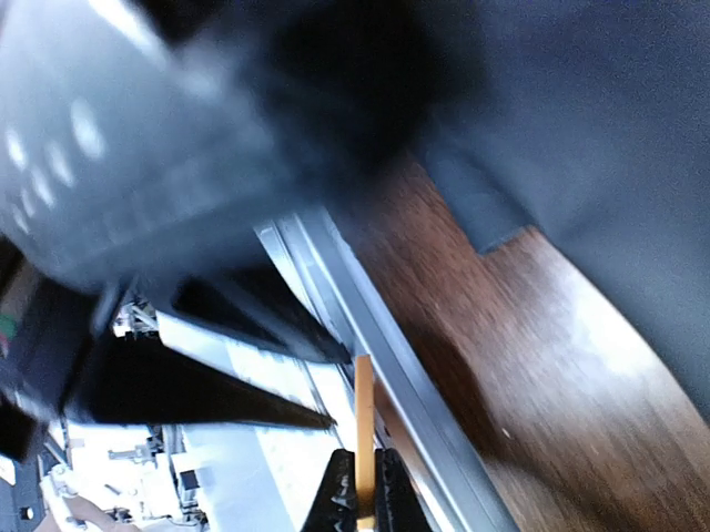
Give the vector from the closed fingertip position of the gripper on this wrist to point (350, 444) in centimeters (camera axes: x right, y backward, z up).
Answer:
(-0.5, -3.8, -1.4)

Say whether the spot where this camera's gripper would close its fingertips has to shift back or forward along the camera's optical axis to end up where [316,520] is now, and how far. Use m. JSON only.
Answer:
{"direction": "back", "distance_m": 0.032}

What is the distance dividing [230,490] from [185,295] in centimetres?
27.0

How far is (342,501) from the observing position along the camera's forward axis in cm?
6.7

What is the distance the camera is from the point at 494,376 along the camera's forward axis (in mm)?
81

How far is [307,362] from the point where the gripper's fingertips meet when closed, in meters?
0.04

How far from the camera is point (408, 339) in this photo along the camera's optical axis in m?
0.10

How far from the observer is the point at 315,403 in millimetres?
150

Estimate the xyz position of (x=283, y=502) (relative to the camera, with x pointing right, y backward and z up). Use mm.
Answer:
(-44, -183, -138)

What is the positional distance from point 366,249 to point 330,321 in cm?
3.6

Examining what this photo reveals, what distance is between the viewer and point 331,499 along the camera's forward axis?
6.7cm

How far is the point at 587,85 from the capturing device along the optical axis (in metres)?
0.05

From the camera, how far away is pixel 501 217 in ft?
0.22

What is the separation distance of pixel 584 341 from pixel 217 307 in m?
0.10

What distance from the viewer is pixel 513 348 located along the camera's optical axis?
7.7cm

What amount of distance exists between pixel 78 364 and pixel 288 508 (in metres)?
0.17

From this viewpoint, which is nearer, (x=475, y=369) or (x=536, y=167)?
(x=536, y=167)

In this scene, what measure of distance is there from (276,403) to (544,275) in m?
0.07

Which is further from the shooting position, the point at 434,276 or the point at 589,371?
the point at 434,276

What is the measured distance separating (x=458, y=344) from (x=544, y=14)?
0.248ft

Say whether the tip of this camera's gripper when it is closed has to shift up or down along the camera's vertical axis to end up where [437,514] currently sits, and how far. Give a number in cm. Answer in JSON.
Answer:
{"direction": "down", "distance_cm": 2.1}

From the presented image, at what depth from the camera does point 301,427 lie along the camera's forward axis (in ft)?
0.31

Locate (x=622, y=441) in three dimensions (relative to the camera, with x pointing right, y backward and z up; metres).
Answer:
(0.051, -0.056, -0.035)

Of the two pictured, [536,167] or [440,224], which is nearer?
[536,167]

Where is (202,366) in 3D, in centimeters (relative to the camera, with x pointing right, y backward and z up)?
(-3.4, -7.4, -2.2)
